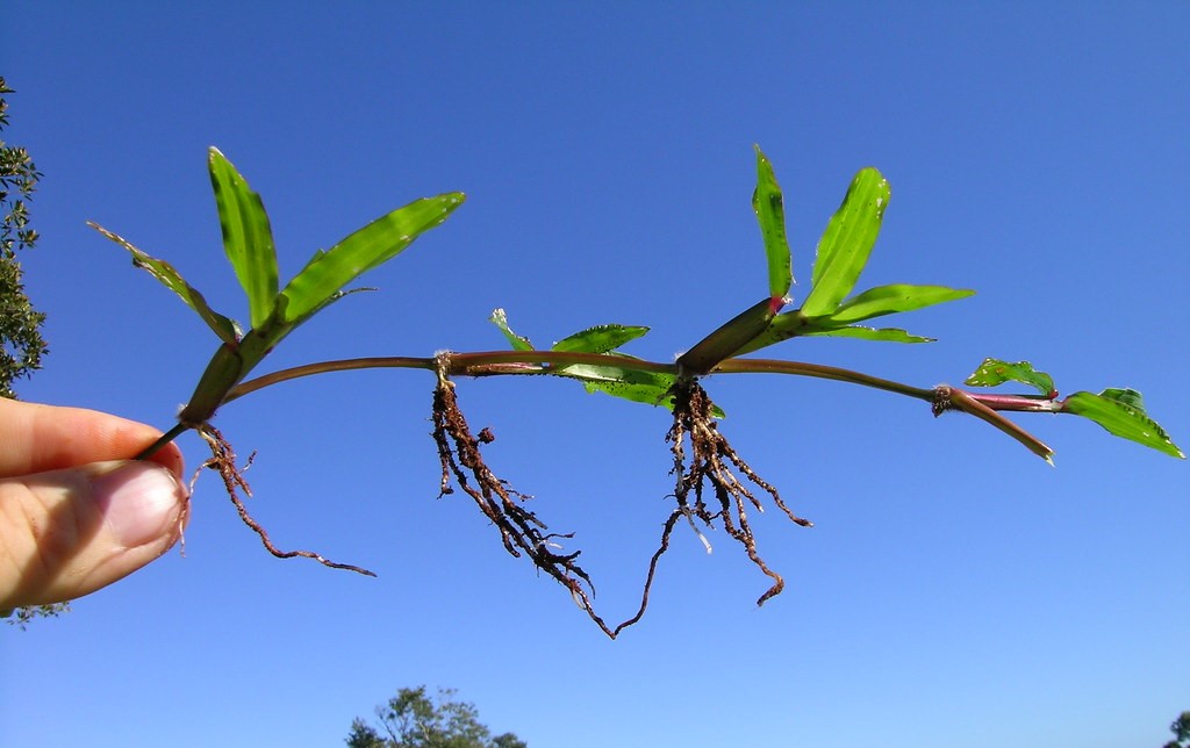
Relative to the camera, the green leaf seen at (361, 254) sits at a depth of 6.3 inches.
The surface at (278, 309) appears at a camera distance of 6.5 inches.
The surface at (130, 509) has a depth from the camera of 8.1 inches.
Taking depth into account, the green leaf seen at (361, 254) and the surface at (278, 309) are 0.8 inches apart.
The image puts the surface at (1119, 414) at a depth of 7.5 inches.
